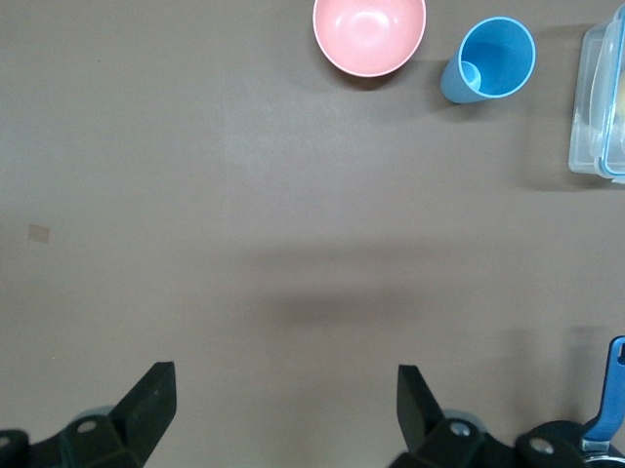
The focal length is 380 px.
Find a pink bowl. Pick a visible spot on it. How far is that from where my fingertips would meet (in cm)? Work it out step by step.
Where the fingertips would meet: pixel (290, 372), depth: about 16.4 cm
Pink bowl: pixel (367, 36), depth: about 49.1 cm
Forward = object depth - fingertip depth = 49.1 - 16.4 = 32.7 cm
Right of the fingertips: about 8.0 cm
Down from the fingertips: about -32.1 cm
Total distance = sqrt(forward^2 + right^2 + down^2) = sqrt(32.7^2 + 8.0^2 + (-32.1)^2) = 46.5 cm
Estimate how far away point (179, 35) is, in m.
0.504
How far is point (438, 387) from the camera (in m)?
0.575
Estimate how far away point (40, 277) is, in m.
0.556
